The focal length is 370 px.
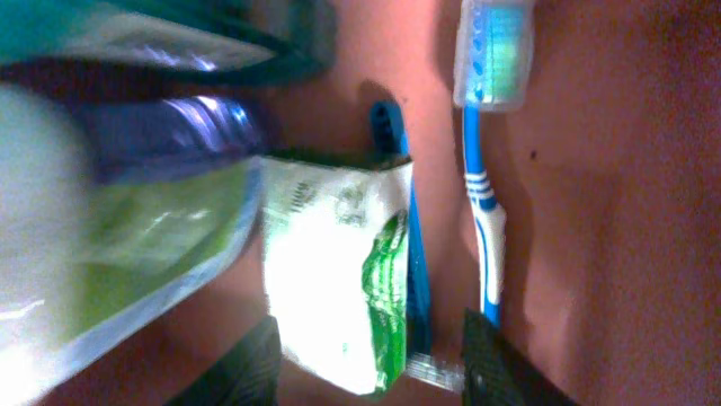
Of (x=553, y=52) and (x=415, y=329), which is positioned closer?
(x=553, y=52)

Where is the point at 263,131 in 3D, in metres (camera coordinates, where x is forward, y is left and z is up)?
(0.148, 0.038, 0.028)

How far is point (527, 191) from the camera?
0.14 m

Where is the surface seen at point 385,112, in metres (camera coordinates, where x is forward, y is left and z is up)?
(0.145, -0.011, 0.035)

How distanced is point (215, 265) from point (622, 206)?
0.504ft

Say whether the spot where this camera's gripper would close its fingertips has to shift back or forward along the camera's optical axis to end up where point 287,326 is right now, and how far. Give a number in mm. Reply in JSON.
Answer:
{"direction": "forward", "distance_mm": 51}

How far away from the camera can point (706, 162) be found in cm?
12.4

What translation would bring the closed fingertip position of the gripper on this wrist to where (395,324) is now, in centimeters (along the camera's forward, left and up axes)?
(3.9, -1.4, -1.0)

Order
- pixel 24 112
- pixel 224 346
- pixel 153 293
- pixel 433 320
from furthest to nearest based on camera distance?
1. pixel 224 346
2. pixel 433 320
3. pixel 153 293
4. pixel 24 112

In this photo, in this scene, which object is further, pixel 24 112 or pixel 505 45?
pixel 505 45

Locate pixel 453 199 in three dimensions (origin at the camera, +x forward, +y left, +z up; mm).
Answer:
(147, -39, 1)

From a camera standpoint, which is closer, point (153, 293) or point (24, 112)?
point (24, 112)

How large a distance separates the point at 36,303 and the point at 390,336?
102mm

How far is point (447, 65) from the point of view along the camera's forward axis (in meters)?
0.14

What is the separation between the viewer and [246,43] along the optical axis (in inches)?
3.64

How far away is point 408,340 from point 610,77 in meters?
0.13

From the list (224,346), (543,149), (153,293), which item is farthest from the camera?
(224,346)

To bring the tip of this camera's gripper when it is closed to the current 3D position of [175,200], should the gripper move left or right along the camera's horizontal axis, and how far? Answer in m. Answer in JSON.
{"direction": "left", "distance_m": 0.050}

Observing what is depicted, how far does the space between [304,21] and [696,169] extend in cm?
14.2

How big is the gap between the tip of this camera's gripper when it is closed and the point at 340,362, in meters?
0.05

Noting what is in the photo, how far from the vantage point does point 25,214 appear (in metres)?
0.07

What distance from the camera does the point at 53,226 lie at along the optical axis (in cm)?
7.2

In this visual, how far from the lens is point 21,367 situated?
0.253 feet

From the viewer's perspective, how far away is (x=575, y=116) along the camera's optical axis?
129 mm

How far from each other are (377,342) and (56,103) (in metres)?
0.12

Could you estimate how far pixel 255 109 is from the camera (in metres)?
0.15

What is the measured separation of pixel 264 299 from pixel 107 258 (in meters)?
0.10
